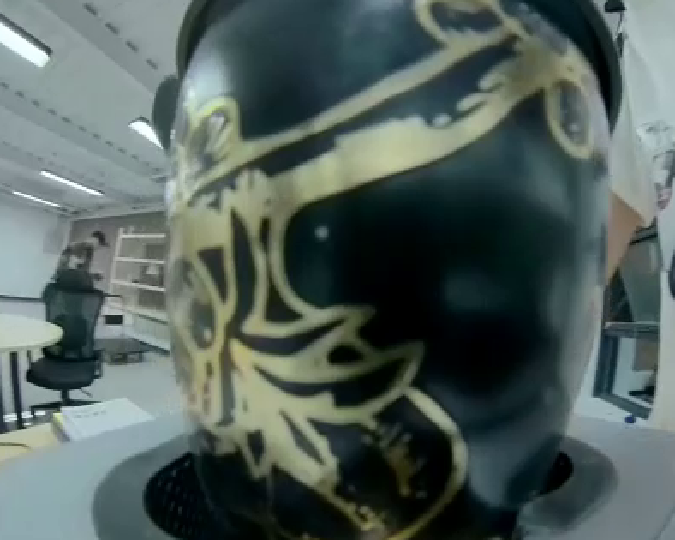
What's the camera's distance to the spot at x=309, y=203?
The camera is 8.5 centimetres from the spot at x=309, y=203.

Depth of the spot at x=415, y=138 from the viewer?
I'd say 7.8 centimetres.

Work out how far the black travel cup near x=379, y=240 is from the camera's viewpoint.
Estimated at 8.0 centimetres.

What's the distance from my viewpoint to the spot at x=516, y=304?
About 7.9 centimetres.

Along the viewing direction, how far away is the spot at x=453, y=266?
About 7.9 centimetres from the camera.

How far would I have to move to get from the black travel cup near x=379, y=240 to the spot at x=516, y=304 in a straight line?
~5.5 centimetres

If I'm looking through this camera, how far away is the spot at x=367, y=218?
8.0 centimetres from the camera.

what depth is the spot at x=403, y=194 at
It's roughly 7.8 centimetres from the lens.

